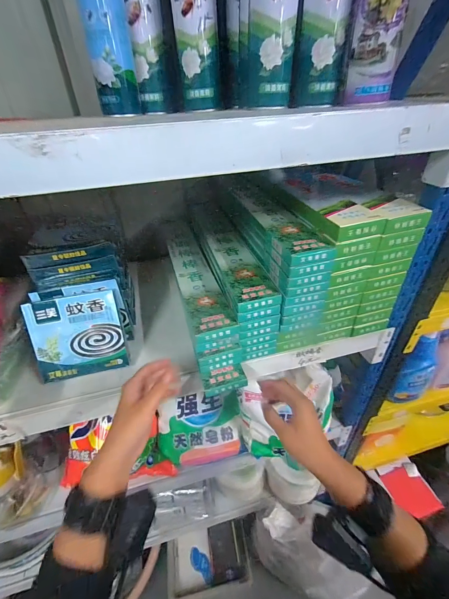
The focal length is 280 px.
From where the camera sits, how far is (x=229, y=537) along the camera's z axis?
3.510ft

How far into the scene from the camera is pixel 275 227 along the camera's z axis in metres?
0.46

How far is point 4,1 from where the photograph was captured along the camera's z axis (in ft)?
1.69

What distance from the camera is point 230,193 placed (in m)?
0.55

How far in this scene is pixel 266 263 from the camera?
18.80 inches

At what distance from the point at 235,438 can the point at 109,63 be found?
29.86 inches

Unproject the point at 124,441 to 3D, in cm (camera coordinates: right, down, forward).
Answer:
(-11.2, 16.0, 31.2)

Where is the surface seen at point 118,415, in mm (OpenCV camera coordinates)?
(-122, 134, 321)

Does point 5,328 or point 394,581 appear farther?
point 5,328

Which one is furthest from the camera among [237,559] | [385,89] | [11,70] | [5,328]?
[237,559]

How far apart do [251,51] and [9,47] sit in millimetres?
519

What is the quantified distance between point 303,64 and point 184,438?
74.4 centimetres

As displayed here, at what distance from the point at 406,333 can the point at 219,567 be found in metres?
1.13

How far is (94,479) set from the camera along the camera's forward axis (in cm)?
29.2

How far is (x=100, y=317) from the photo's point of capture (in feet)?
1.48

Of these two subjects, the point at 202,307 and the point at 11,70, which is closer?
the point at 202,307

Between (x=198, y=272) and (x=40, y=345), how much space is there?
29.3 cm

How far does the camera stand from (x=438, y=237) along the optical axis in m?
0.46

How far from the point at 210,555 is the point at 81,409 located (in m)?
1.05

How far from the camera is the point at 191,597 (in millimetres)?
943

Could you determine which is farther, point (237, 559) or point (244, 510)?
point (237, 559)

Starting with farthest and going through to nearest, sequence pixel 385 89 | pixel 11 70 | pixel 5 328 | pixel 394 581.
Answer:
1. pixel 11 70
2. pixel 5 328
3. pixel 385 89
4. pixel 394 581

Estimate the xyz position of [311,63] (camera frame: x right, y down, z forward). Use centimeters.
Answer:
(12.1, -32.7, 38.6)
